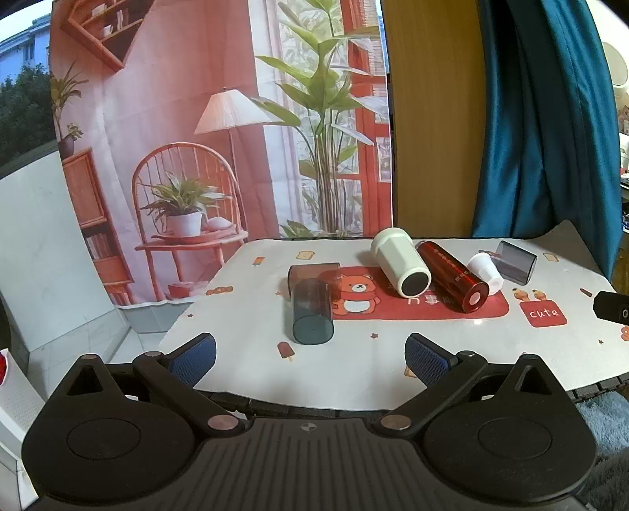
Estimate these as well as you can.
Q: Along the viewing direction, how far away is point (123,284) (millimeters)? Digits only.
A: 1082
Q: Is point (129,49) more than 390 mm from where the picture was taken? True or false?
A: True
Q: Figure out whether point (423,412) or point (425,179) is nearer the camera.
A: point (423,412)
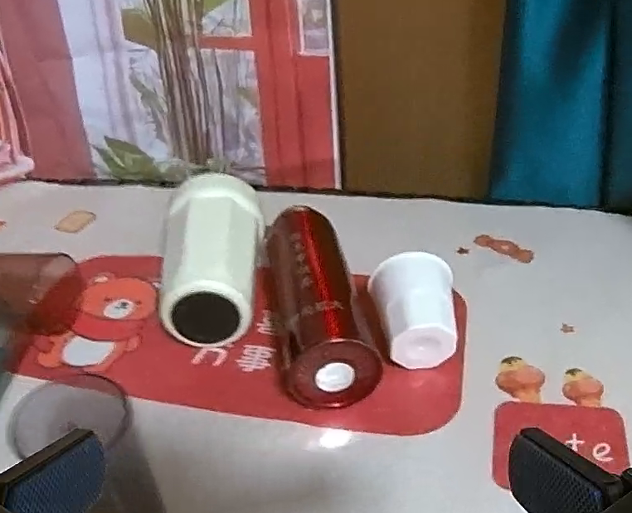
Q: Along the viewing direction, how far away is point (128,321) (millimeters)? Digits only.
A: 513
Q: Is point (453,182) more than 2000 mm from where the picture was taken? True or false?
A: False
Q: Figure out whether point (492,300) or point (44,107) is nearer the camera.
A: point (492,300)
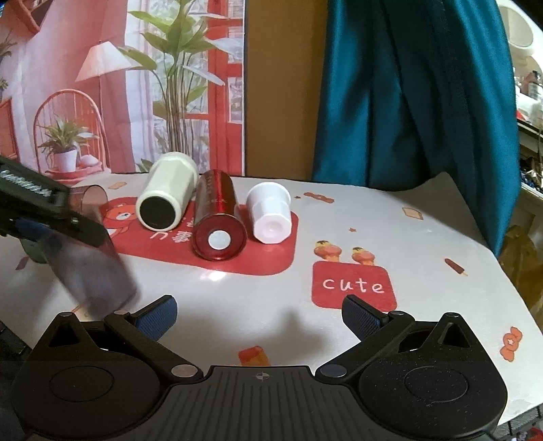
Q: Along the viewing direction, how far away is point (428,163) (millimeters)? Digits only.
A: 451
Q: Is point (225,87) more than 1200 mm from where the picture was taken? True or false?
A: False
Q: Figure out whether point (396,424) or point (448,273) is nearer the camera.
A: point (396,424)
